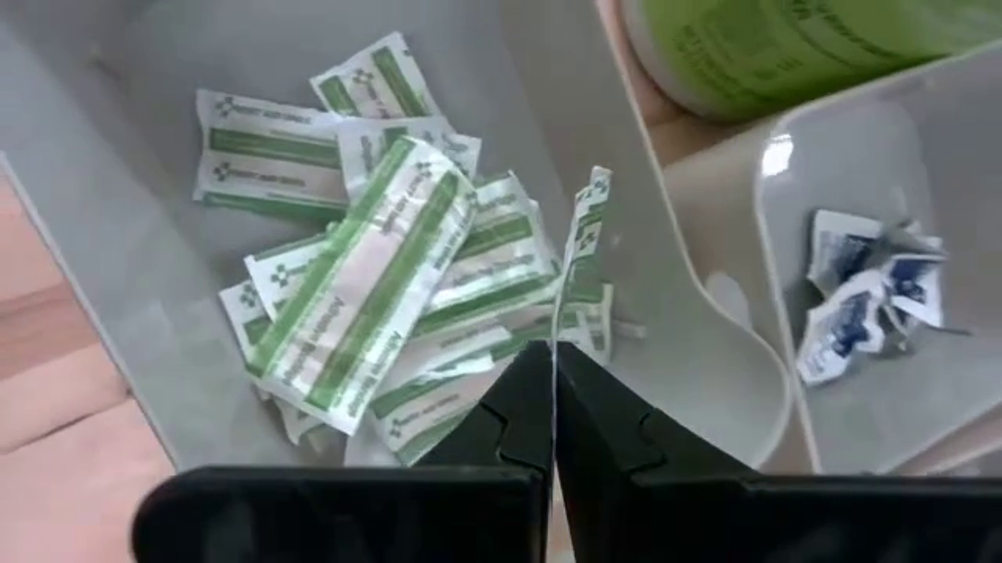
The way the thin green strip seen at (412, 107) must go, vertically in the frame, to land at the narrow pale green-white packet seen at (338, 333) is down.
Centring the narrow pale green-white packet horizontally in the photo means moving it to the right.
